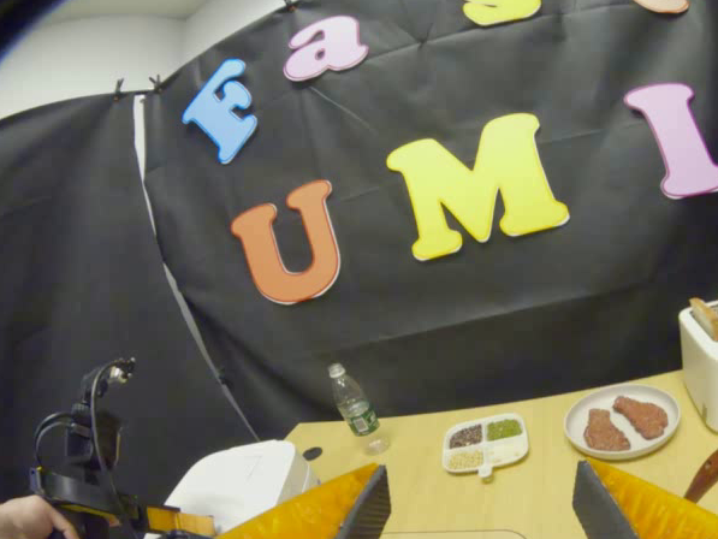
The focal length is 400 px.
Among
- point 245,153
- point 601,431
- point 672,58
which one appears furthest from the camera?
point 245,153

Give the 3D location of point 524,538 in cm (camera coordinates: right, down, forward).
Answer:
(18.2, 38.5, 34.2)

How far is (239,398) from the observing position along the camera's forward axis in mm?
1177

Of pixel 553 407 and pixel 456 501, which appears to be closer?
pixel 456 501

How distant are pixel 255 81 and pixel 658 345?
135.3 centimetres

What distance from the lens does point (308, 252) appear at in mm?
999

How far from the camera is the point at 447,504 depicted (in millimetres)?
497

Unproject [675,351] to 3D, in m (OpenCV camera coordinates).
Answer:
(0.704, 0.198, 0.638)

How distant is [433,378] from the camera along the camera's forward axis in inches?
35.60

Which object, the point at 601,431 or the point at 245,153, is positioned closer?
the point at 601,431

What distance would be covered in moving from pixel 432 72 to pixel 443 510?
105.0 centimetres

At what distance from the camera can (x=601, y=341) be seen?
719mm

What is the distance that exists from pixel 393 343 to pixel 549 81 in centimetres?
81.3

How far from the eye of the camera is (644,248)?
0.655 m

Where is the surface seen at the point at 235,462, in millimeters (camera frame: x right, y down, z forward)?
(-241, 354, 571)

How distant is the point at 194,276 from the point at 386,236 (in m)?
0.629

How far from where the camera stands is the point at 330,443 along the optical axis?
2.844 ft

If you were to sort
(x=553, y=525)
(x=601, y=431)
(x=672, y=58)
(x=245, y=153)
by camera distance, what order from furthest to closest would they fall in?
(x=245, y=153) > (x=672, y=58) > (x=601, y=431) > (x=553, y=525)

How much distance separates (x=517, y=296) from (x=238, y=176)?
84.0cm

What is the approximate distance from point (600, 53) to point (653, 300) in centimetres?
68.8

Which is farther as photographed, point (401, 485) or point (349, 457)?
point (349, 457)

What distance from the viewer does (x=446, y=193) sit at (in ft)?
2.825

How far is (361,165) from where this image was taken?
0.941m
